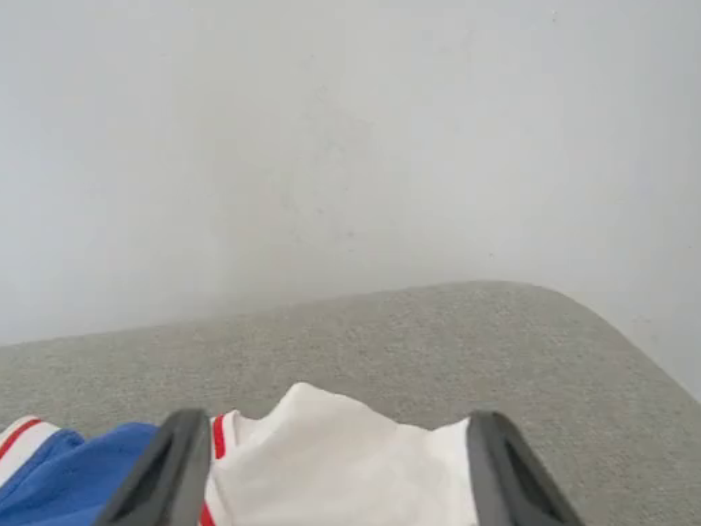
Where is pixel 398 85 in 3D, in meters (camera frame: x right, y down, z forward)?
(0.032, -0.120, 0.480)

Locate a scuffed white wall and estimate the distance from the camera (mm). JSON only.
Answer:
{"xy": [291, 60], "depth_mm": 459}

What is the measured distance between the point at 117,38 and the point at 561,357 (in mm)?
327

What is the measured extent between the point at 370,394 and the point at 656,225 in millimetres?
367

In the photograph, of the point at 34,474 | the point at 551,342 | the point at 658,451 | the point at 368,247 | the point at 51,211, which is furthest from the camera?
the point at 368,247

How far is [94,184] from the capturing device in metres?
0.471

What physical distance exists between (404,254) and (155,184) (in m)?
0.196

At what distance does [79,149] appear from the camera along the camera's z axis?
1.499 ft

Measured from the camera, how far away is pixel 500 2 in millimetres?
468

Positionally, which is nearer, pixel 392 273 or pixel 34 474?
pixel 34 474

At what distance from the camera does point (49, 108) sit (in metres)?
0.442

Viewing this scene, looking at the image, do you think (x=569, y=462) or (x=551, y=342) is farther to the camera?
(x=551, y=342)

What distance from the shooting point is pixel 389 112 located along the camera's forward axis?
0.488 meters

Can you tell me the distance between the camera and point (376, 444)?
0.266 meters

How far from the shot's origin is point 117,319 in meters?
0.521

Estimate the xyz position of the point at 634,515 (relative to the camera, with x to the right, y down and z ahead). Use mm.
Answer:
(113, 101, 261)

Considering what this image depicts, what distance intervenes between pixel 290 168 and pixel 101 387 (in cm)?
21.6

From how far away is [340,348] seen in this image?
37.3 centimetres
